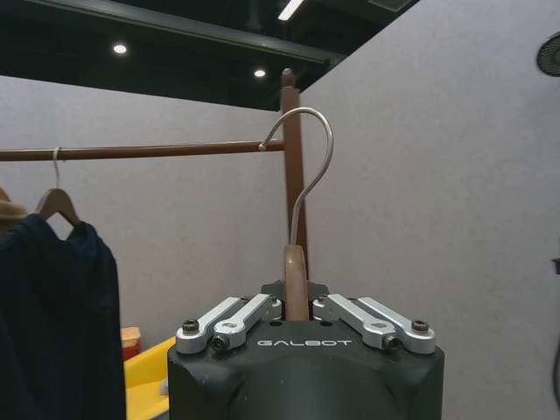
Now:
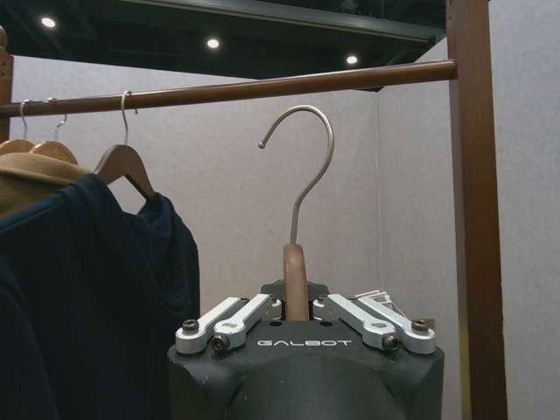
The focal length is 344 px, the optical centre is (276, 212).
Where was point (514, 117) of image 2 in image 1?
[371, 145]
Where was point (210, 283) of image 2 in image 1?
[125, 292]
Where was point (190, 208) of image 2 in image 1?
[102, 221]
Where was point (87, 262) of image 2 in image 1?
[35, 279]
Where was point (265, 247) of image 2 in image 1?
[179, 254]
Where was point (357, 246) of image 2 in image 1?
[263, 249]
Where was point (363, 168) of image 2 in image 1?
[266, 179]
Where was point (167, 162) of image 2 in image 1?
[77, 176]
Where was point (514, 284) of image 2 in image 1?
[375, 273]
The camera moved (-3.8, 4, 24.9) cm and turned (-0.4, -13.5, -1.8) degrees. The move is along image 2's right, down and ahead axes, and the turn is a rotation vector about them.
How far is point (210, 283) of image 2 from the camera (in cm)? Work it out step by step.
Match in image 1: (125, 292)
Lens distortion: small
Without the rotation = (125, 292) rotated by (0.4, 13.5, 1.8) degrees = (212, 281)
Parallax in x = 212 − 210 = 2 px, too small to triangulate
Estimated depth ≈ 210.4 cm
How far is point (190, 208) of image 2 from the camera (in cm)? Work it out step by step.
Match in image 1: (102, 221)
Lens distortion: small
Without the rotation = (102, 221) rotated by (0.4, 13.5, 1.8) degrees = (194, 214)
Parallax in y = 214 − 208 = 6 px, too small to triangulate
Estimated depth ≈ 211.0 cm
